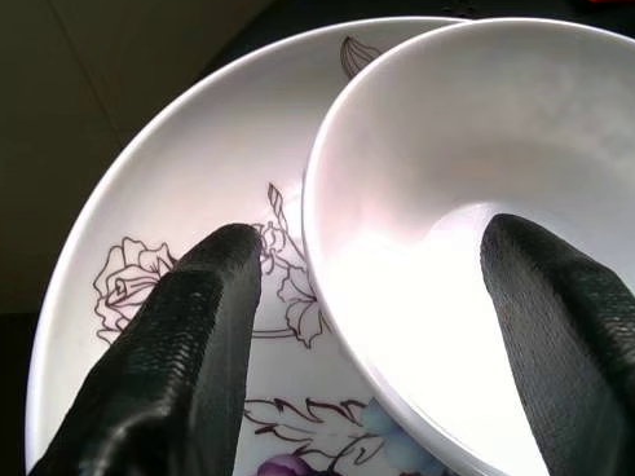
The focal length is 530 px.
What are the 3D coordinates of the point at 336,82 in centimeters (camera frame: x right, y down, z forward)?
(0.7, -5.6, 18.3)

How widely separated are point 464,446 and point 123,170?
4.37 inches

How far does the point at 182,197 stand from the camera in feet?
0.526

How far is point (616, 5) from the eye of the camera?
246mm

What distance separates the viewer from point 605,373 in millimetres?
62

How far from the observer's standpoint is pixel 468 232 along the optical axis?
166 mm

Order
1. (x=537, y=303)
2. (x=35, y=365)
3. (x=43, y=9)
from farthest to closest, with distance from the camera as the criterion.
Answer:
(x=43, y=9)
(x=35, y=365)
(x=537, y=303)

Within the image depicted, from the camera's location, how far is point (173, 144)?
15.8 cm

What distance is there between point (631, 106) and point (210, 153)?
0.428ft

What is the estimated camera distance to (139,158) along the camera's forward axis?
5.89 inches

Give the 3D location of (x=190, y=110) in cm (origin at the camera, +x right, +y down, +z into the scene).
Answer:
(-3.9, -3.9, 15.9)

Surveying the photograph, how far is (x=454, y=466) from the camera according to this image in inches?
3.67

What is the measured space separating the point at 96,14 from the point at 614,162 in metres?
0.349

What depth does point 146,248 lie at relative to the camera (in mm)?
151

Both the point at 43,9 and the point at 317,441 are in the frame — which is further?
the point at 43,9

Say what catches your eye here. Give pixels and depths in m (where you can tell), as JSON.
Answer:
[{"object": "plain white bowl", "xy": [534, 211]}, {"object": "large flower-patterned plate", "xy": [161, 236], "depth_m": 0.154}]

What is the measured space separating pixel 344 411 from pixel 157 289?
0.276ft

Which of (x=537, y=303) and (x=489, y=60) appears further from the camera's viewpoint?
(x=489, y=60)
